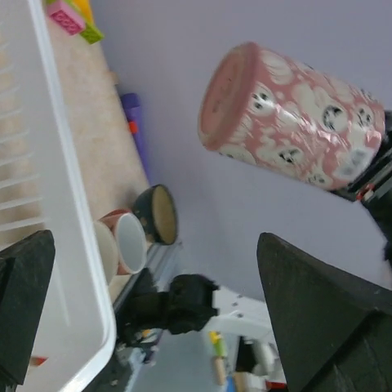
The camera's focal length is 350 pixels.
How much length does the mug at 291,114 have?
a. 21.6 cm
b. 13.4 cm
b
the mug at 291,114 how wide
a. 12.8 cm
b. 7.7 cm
b
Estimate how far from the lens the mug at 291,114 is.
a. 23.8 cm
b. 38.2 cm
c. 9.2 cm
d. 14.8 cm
a
